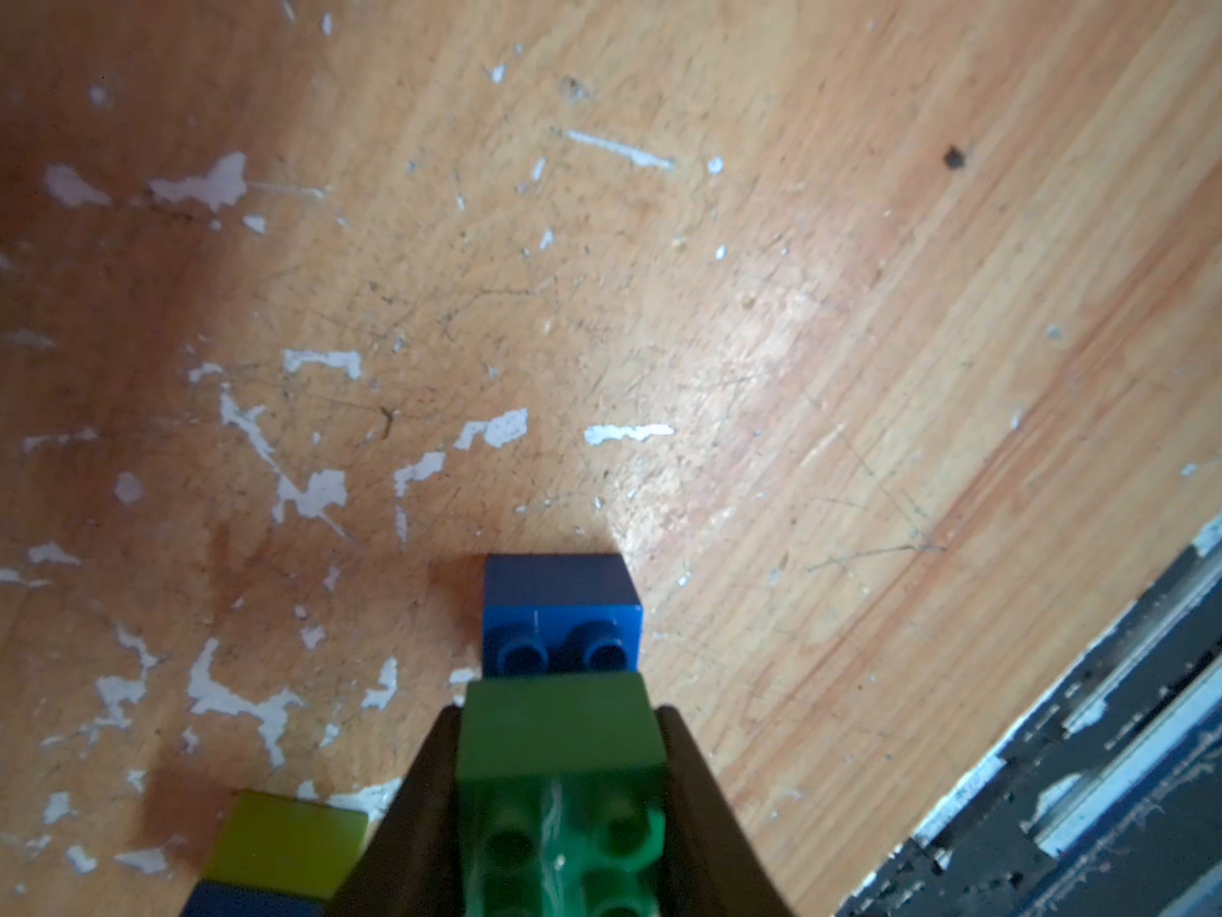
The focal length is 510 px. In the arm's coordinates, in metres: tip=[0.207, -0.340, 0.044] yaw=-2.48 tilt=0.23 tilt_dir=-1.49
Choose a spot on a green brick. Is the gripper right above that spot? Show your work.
Green brick: at (564, 762)
Spot straight below the gripper: (560, 734)
Error right in the picture: about -0.001 m
Error up in the picture: about 0.011 m, ignoring height (the point only appears below the landing spot because of the viewpoint)
Picture right, in the arm's axes = (cos(yaw), sin(yaw)) = (cos(-2.48), sin(-2.48)) = (-0.789, -0.614)
Picture up, in the arm's axes = (-sin(yaw), cos(yaw)) = (0.614, -0.789)
Move = error right * picture right + error up * picture up = -0.001 * (-0.789, -0.614) + 0.011 * (0.614, -0.789) = (0.008, -0.008) m
Goal = tip + move = (0.207, -0.340) + (0.008, -0.008) = (0.215, -0.348) m
Length of the move = sqrt(0.008^2 + (-0.008)^2) = 0.011 m
Lined up (within 0.02 m)? 0.011 < 0.02, so yes
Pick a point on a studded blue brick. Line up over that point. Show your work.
Studded blue brick: at (564, 609)
Spot straight below the gripper: (560, 734)
Error right in the picture: about 0.002 m
Error up in the picture: about 0.020 m
Picture right, in the arm's axes = (cos(yaw), sin(yaw)) = (cos(-2.48), sin(-2.48)) = (-0.789, -0.614)
Picture up, in the arm's axes = (-sin(yaw), cos(yaw)) = (0.614, -0.789)
Move = error right * picture right + error up * picture up = 0.002 * (-0.789, -0.614) + 0.020 * (0.614, -0.789) = (0.011, -0.017) m
Goal = tip + move = (0.207, -0.340) + (0.011, -0.017) = (0.218, -0.357) m
Length of the move = sqrt(0.011^2 + (-0.017)^2) = 0.02025 m
Lined up already (within 0.02 m)? 0.02025 >= 0.02, so no
